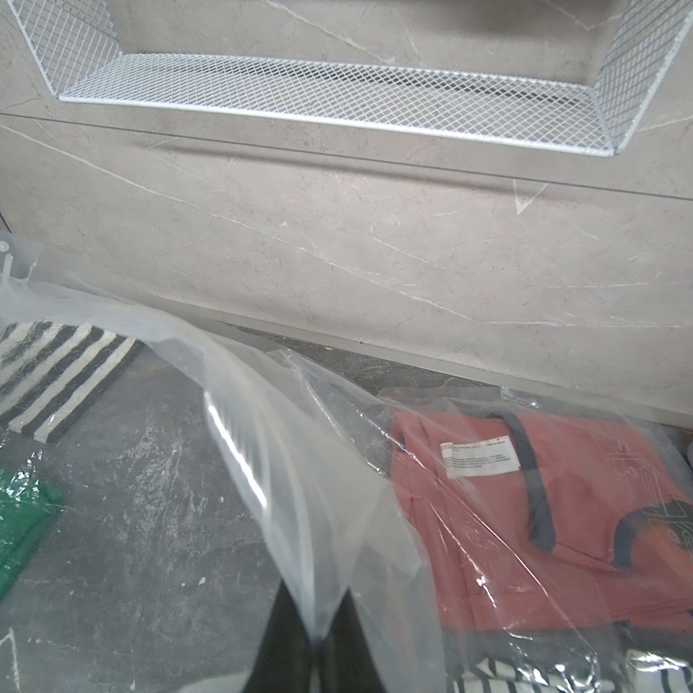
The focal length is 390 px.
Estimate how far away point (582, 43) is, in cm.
28.7
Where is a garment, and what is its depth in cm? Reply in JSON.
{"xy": [566, 542], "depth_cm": 35.5}
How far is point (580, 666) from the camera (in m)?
0.30
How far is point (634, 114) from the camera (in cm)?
22.4
